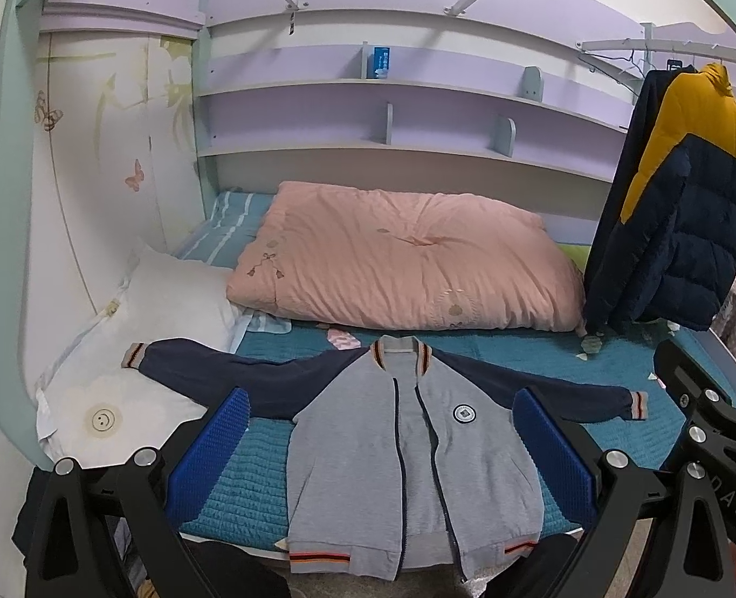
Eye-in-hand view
- distance from point (485, 143) to point (297, 34)? Measure in cm. Answer in JSON.
- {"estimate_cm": 62.8}
- the camera and point (369, 81) more than 30cm apart? Answer in JSON.
- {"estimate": true}
- what is distance of point (297, 34) to the camera
Measure in cm. Answer in JSON.
- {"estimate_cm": 68.6}
- Could you tell me how far apart point (296, 405) and point (449, 89) really are? Measure in cm. Answer in JSON.
- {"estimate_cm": 82.8}
